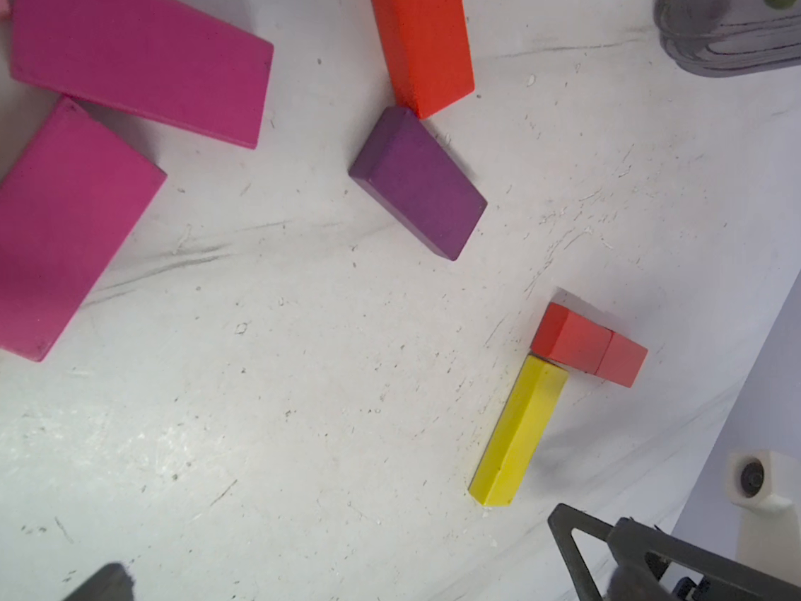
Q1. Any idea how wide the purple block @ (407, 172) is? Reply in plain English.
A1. The purple block @ (407, 172): about 3.1 centimetres.

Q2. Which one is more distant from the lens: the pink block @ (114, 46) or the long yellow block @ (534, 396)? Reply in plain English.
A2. I think the long yellow block.

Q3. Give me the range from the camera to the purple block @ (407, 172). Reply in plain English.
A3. The purple block @ (407, 172) sits about 17.8 centimetres away.

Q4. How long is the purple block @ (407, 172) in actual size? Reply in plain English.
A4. It's 5.8 centimetres long.

